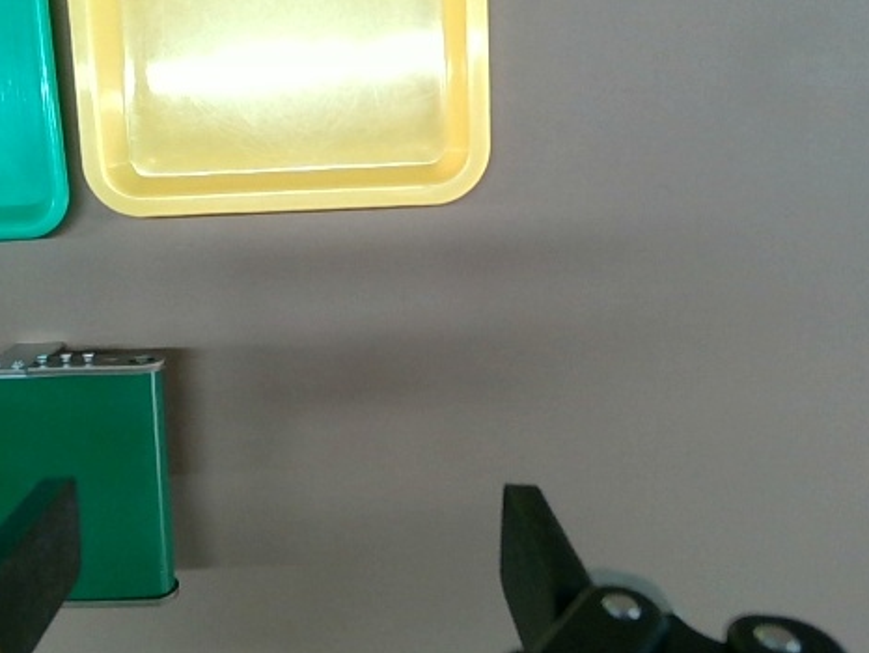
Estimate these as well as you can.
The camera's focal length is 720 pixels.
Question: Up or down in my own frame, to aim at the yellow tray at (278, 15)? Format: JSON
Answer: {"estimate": "up"}

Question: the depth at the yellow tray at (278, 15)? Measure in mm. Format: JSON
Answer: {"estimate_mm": 480}

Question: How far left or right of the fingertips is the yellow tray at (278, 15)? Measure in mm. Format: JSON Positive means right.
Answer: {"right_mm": -30}

